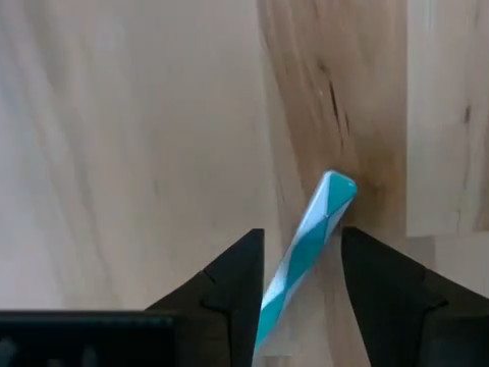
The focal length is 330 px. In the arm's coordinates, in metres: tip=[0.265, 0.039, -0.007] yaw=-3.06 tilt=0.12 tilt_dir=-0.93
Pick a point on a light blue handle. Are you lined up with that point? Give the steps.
Light blue handle: pixel (321, 208)
Going straight down, the gripper lands at: (307, 243)
Error right in the picture ~ 0.004 m
Error up in the picture ~ 0.016 m
Picture right, in the arm's axes = (cos(yaw), sin(yaw)) = (cos(-3.06), sin(-3.06)) = (-0.997, -0.082)
Picture up, in the arm's axes = (-sin(yaw), cos(yaw)) = (0.082, -0.997)
Move = error right * picture right + error up * picture up = 0.004 * (-0.997, -0.082) + 0.016 * (0.082, -0.997) = (-0.003, -0.016) m
Goal = tip + move = (0.265, 0.039) + (-0.003, -0.016) = (0.262, 0.023) m
Distance to move = sqrt((-0.003)**2 + (-0.016)**2) = 0.016 m
Lined up (within 0.02 m)? 0.016 < 0.02, so yes
